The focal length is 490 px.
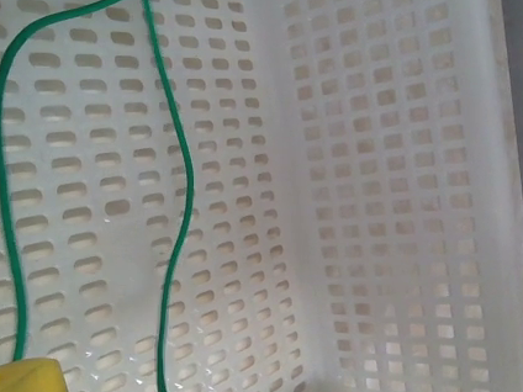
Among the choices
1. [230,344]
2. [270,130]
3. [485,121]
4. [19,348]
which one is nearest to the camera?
[19,348]

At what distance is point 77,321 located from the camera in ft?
0.602

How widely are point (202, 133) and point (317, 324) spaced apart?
4.72 inches

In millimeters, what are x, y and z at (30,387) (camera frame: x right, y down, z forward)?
(-40, 33, 86)

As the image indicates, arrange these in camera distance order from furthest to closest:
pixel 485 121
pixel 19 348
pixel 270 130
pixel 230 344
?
1. pixel 270 130
2. pixel 230 344
3. pixel 485 121
4. pixel 19 348

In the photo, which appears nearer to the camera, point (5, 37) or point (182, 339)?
point (5, 37)

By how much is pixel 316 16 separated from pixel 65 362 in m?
0.186

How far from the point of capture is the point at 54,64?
0.183 m

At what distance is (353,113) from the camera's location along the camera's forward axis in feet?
0.770

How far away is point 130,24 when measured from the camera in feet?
0.667

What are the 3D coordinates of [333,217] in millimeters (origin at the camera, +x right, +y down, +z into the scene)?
(37, 11, 248)

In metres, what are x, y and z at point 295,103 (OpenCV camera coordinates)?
(0.018, -0.048, 0.250)

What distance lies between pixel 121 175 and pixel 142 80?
0.134 ft

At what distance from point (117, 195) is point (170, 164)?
0.090ft

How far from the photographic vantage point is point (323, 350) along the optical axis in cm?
26.3

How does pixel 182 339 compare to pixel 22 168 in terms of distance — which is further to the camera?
pixel 182 339

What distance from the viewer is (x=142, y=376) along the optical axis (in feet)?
0.651

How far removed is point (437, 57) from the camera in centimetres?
20.8

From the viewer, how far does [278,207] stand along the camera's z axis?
0.252 metres

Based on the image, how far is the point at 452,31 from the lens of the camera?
0.665ft

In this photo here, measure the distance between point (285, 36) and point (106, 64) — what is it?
9.3 cm

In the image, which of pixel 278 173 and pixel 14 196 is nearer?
pixel 14 196

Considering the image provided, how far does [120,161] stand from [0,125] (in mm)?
43
